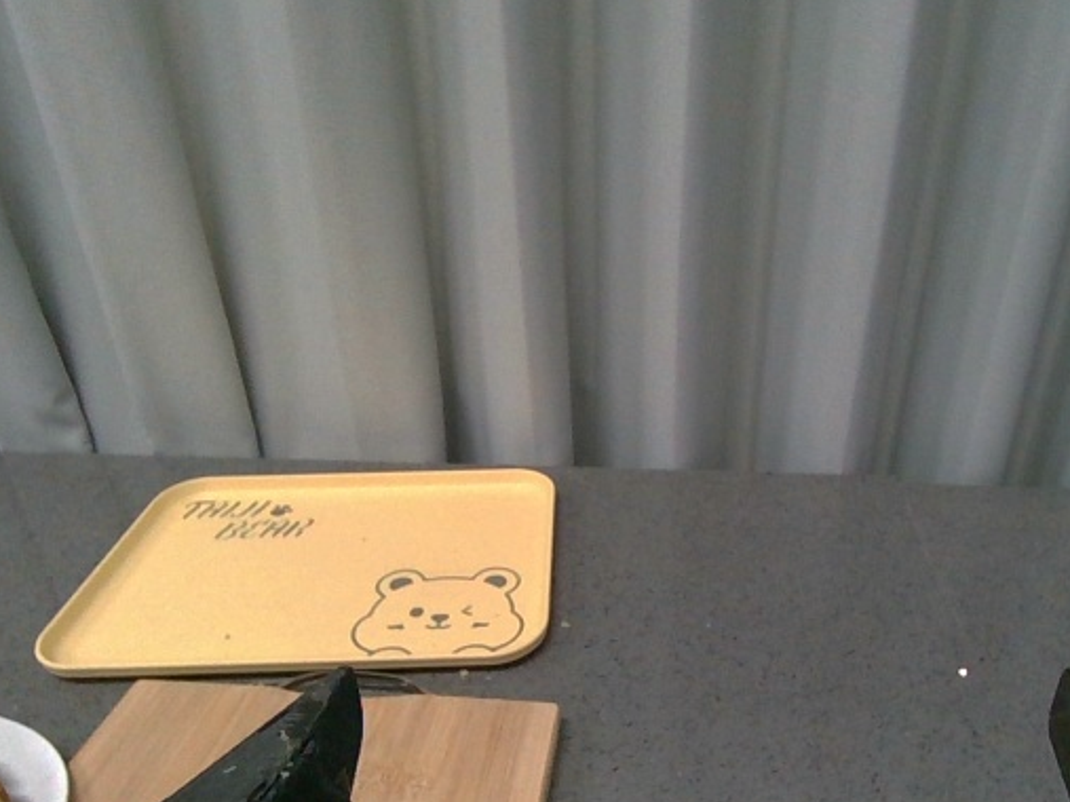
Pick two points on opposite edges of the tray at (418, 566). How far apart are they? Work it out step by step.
Real span ≈ 31.8 cm
Opposite edges: (87, 579), (549, 566)
Apparent span = √((549 − 87)² + (579 − 566)²) = 462 px
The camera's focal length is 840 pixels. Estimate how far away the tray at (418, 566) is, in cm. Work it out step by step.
Depth = focal length × real span / apparent span = 840 × 31.8 / 462 = 57.8 cm
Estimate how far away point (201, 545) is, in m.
0.626
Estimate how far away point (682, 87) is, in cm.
58.1
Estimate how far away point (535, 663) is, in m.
0.509
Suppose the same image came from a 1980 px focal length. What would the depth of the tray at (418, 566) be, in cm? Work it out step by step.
Depth = focal length × real span / apparent span = 1980 × 31.8 / 462 = 136.3 cm
